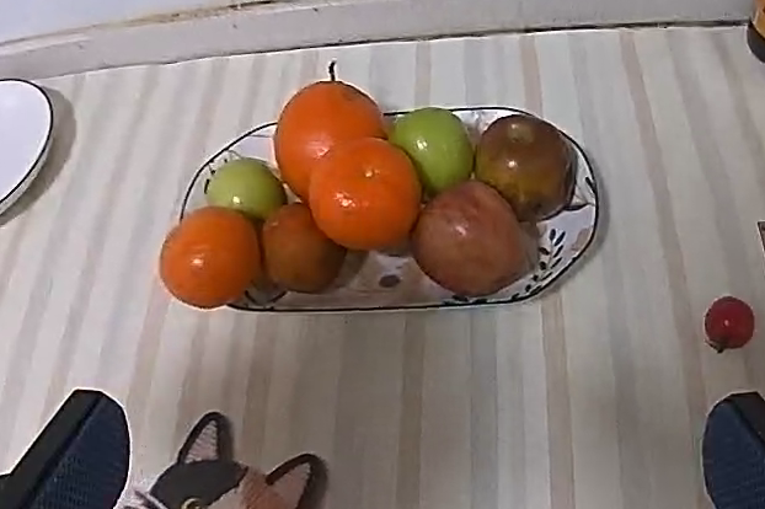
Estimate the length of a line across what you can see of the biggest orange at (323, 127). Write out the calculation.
Physical span: about 7.2 cm
Endpoints: (277, 164), (365, 95)
Span in the image = sqrt((365 - 277)^2 + (164 - 95)^2) = 112 px
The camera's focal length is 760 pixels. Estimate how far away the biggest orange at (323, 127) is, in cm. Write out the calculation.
Depth = focal length * physical span / span in the image = 760 * 7.2 / 112 = 48.9 cm
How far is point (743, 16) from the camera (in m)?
0.60
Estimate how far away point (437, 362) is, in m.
0.45
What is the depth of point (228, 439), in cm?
43.1
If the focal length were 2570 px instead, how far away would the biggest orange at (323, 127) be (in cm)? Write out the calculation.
Depth = focal length * physical span / span in the image = 2570 * 7.2 / 112 = 165.2 cm
